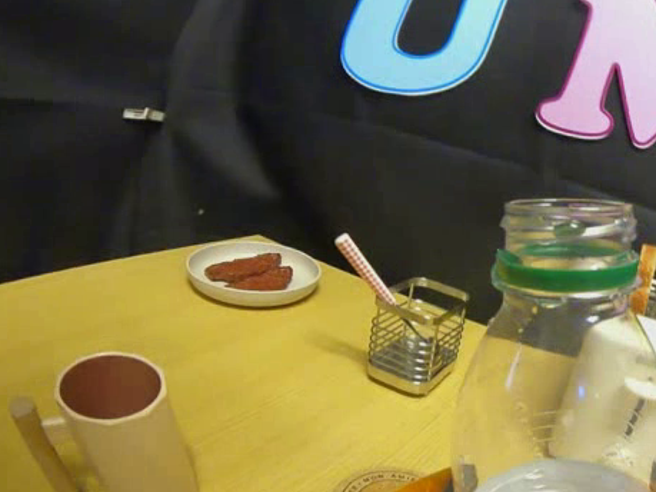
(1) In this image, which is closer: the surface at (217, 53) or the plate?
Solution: the plate
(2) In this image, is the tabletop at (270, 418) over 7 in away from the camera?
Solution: yes
